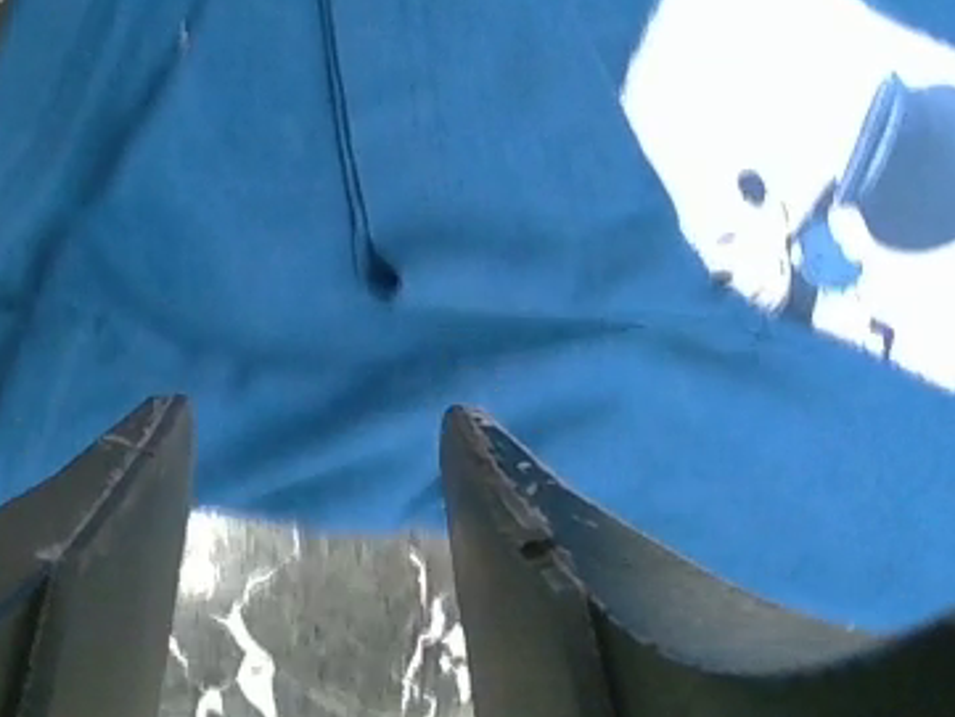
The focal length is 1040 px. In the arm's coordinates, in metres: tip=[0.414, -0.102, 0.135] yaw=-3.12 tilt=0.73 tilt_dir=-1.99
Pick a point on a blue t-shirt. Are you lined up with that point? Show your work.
Blue t-shirt: at (628, 54)
Going straight down, the gripper lands at: (149, 271)
Gap right in the picture ≈ 0.134 m
Gap up in the picture ≈ 0.055 m
Picture right, in the arm's axes = (cos(yaw), sin(yaw)) = (cos(-3.12), sin(-3.12)) = (-1.000, -0.022)
Picture up, in the arm's axes = (-sin(yaw), cos(yaw)) = (0.022, -1.000)
Move = gap right × picture right + gap up × picture up = 0.134 × (-1.000, -0.022) + 0.055 × (0.022, -1.000) = (-0.133, -0.058) m
New position = tip + move = (0.414, -0.102) + (-0.133, -0.058) = (0.281, -0.160) m
Distance to move = √((-0.133)² + (-0.058)²) = 0.145 m
Lined up (within 0.02 m)? 0.145 ≥ 0.02, so no
